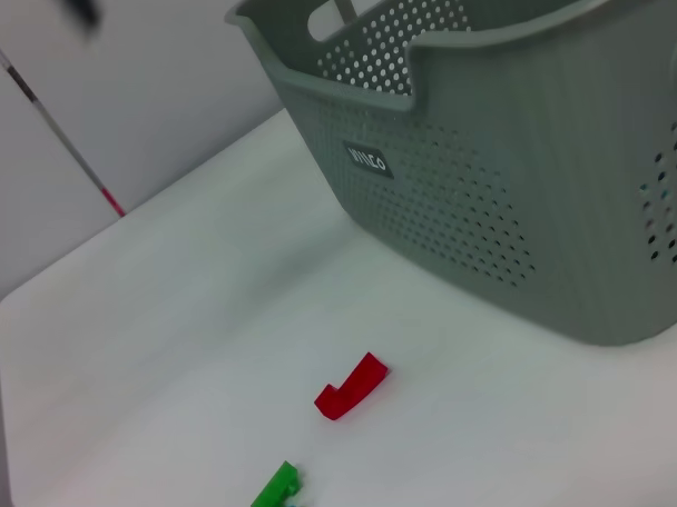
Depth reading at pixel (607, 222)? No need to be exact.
About 32 centimetres
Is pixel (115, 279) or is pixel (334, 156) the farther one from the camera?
Pixel (115, 279)
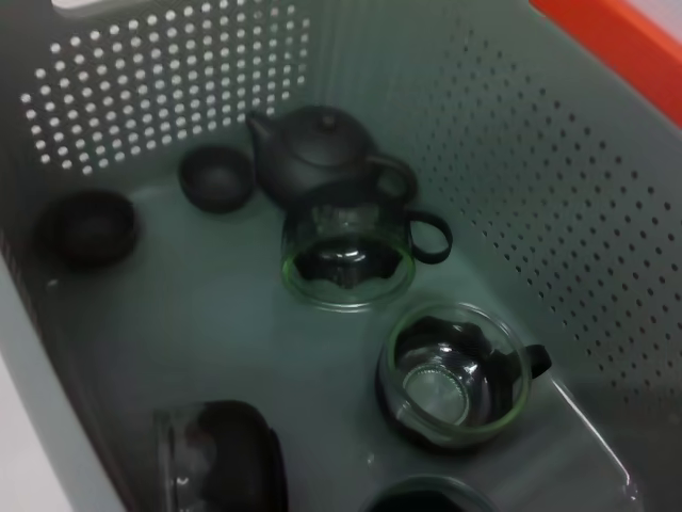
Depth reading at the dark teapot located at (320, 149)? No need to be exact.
About 40 centimetres
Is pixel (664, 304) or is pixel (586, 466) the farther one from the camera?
Pixel (586, 466)
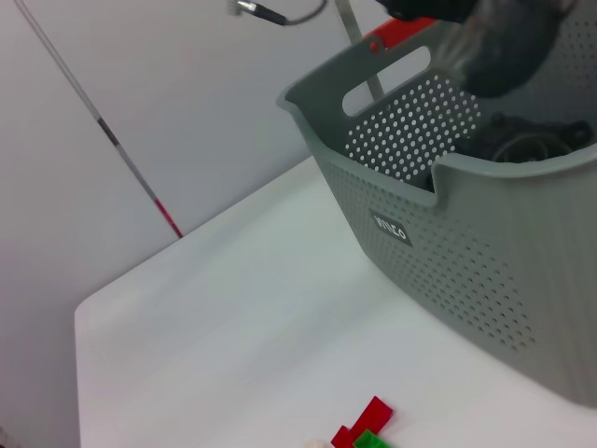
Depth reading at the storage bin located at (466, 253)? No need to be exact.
About 35 centimetres
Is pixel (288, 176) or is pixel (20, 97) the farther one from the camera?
Pixel (288, 176)
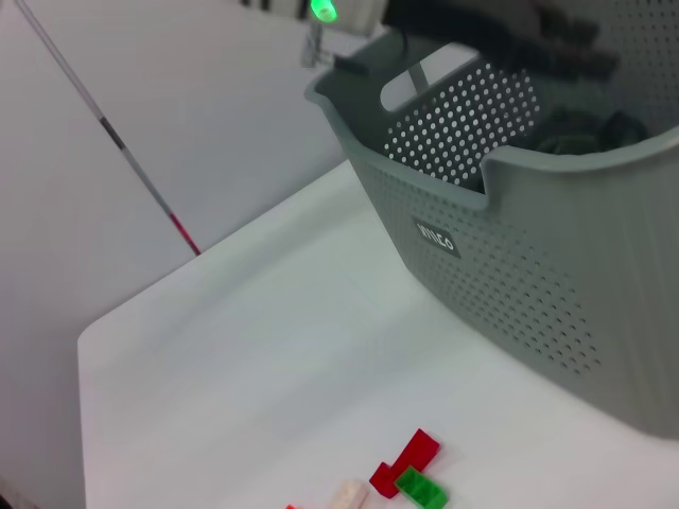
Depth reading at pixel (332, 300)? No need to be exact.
About 63 centimetres
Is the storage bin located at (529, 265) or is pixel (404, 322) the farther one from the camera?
Pixel (404, 322)
